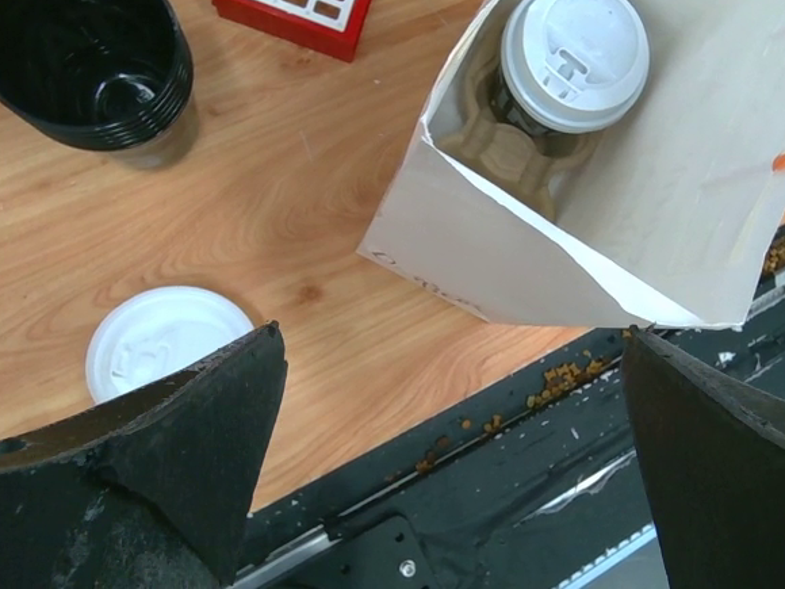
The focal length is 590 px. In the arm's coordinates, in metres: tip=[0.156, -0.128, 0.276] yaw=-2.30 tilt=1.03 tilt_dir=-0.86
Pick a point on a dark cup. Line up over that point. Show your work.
Dark cup: pixel (75, 39)
Spot straight below the gripper: (369, 340)
Gap right in the image ≈ -0.171 m
Gap up in the image ≈ 0.162 m
Image right, in the arm's axes = (cos(yaw), sin(yaw)) = (cos(-2.30), sin(-2.30)) = (-0.666, -0.746)
Image up, in the arm's axes = (-sin(yaw), cos(yaw)) = (0.746, -0.666)
Move = gap right × image right + gap up × image up = -0.171 × (-0.666, -0.746) + 0.162 × (0.746, -0.666) = (0.235, 0.020) m
Goal = tip + move = (0.156, -0.128) + (0.235, 0.020) = (0.391, -0.108) m
Distance to move = √(0.235² + 0.020²) = 0.236 m
Lined up already (within 0.02 m)? 0.236 ≥ 0.02, so no
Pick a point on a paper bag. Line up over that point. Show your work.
Paper bag: pixel (644, 257)
Spot straight below the gripper: (369, 340)
Gap right in the image ≈ 0.105 m
Gap up in the image ≈ 0.037 m
Image right, in the arm's axes = (cos(yaw), sin(yaw)) = (cos(-2.30), sin(-2.30)) = (-0.666, -0.746)
Image up, in the arm's axes = (-sin(yaw), cos(yaw)) = (0.746, -0.666)
Move = gap right × image right + gap up × image up = 0.105 × (-0.666, -0.746) + 0.037 × (0.746, -0.666) = (-0.042, -0.103) m
Goal = tip + move = (0.156, -0.128) + (-0.042, -0.103) = (0.114, -0.231) m
Distance to move = √((-0.042)² + (-0.103)²) = 0.111 m
Lined up already (within 0.02 m)? 0.111 ≥ 0.02, so no
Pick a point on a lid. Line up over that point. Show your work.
Lid: pixel (175, 324)
Spot straight below the gripper: (369, 340)
Gap right in the image ≈ -0.120 m
Gap up in the image ≈ 0.008 m
Image right, in the arm's axes = (cos(yaw), sin(yaw)) = (cos(-2.30), sin(-2.30)) = (-0.666, -0.746)
Image up, in the arm's axes = (-sin(yaw), cos(yaw)) = (0.746, -0.666)
Move = gap right × image right + gap up × image up = -0.120 × (-0.666, -0.746) + 0.008 × (0.746, -0.666) = (0.086, 0.084) m
Goal = tip + move = (0.156, -0.128) + (0.086, 0.084) = (0.242, -0.044) m
Distance to move = √(0.086² + 0.084²) = 0.120 m
Lined up already (within 0.02 m)? 0.120 ≥ 0.02, so no
